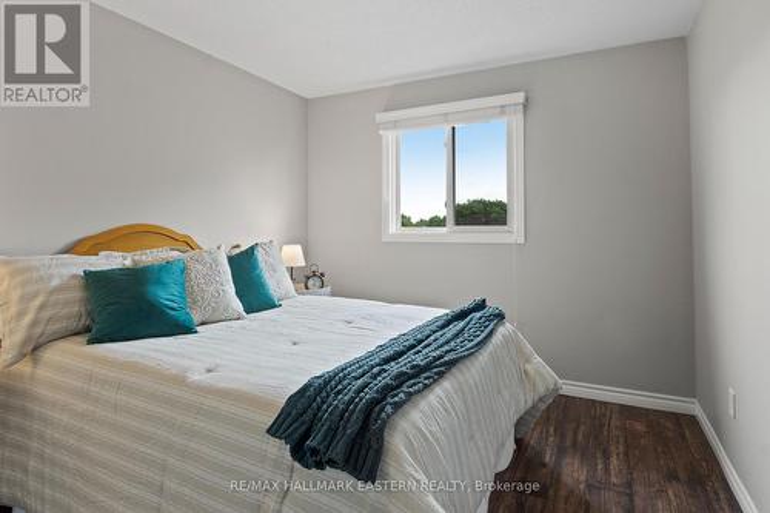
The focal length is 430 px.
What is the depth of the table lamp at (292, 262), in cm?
374.2
